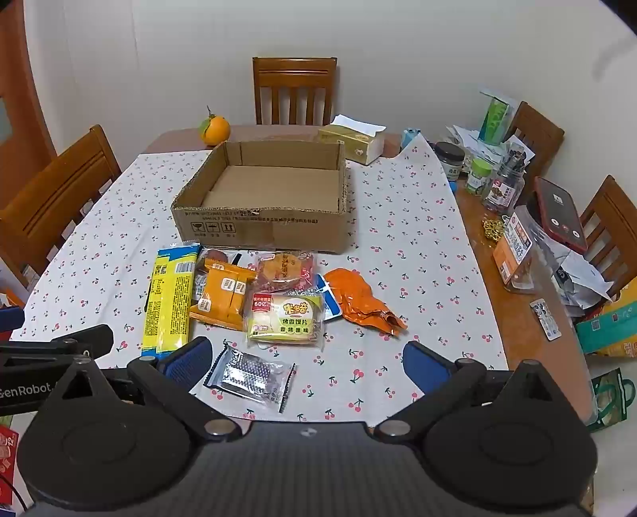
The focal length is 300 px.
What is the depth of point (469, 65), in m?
1.008
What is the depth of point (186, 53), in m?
1.072
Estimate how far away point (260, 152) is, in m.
0.571
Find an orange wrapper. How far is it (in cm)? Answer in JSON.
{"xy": [363, 309], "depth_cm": 35.3}
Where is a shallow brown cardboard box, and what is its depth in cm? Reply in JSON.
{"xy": [264, 194], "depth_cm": 52.2}
